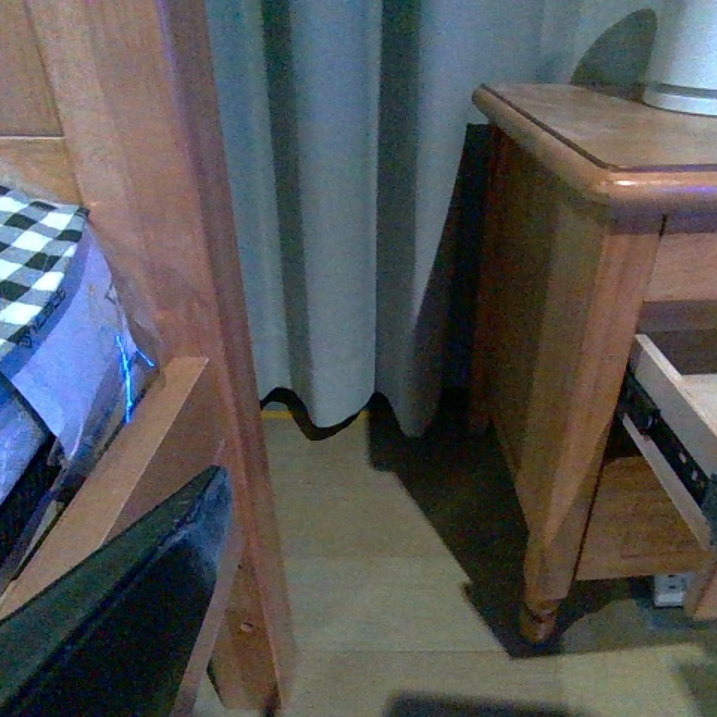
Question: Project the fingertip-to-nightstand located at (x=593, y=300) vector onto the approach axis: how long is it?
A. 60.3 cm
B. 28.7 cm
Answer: B. 28.7 cm

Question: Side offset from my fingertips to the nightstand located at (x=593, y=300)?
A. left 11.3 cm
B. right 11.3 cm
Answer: B. right 11.3 cm

